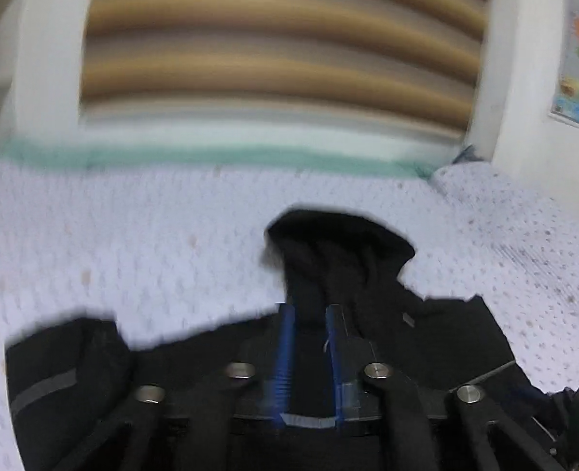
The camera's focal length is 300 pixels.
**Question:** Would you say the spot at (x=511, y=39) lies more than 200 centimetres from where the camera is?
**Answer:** no

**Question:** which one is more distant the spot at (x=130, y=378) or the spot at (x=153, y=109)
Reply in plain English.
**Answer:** The spot at (x=153, y=109) is deeper.

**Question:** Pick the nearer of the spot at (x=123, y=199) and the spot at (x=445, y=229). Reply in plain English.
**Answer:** The spot at (x=123, y=199) is the nearer one.

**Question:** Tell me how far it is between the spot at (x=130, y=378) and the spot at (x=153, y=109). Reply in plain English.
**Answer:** My estimate is 73.1 centimetres.

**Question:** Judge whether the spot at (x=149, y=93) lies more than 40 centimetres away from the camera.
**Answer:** yes

